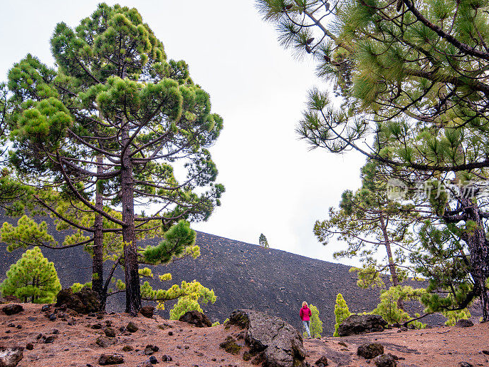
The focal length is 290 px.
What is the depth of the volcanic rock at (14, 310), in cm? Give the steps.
Edges: (2, 311), (23, 307)
Actual span ≈ 38.8 cm
Span in the image = √((23 - 2)² + (311 - 307)²) = 21 px
Distance from the camera = focal length · actual span / span in the image = 290 · 38.8 / 21 = 535.8 cm
